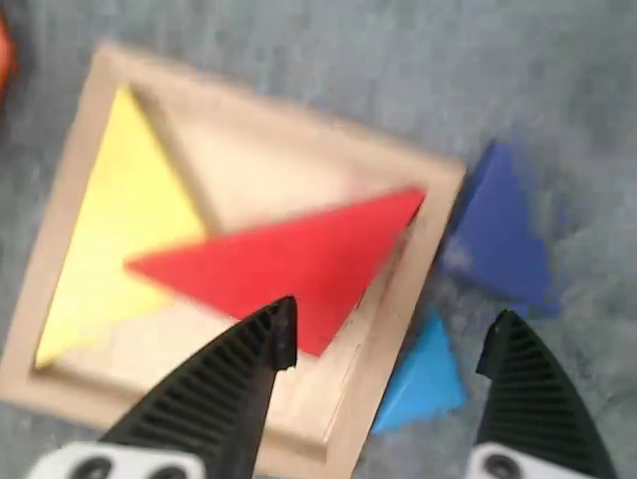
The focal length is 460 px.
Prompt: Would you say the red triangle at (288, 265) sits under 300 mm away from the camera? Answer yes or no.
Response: yes

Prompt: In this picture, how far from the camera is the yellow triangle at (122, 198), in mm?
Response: Around 151 mm.

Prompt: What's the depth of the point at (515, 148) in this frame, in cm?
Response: Around 15.9 cm.

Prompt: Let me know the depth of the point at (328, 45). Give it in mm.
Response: The depth is 152 mm.

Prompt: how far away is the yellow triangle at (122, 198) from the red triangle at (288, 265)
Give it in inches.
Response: Roughly 2.3 in.

